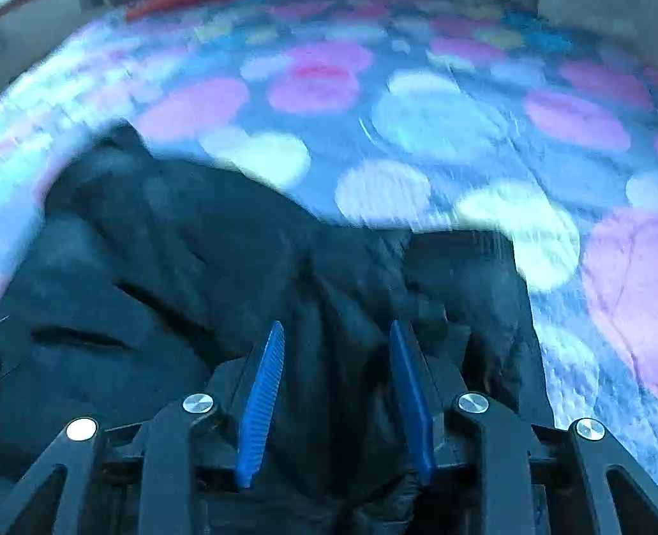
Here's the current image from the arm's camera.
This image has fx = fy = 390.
| point column 626, row 132 vs point column 70, row 22 closest | point column 626, row 132 |
| nearer of point column 32, row 216 and point column 621, row 171 | point column 621, row 171 |
| point column 299, row 184 camera depth | 12 inches |
| point column 627, row 228 depth estimate | 9 inches |
| real distance point column 504, row 170 to point column 299, row 184 | 7 inches |
| camera depth of point column 504, row 170 | 12 inches |
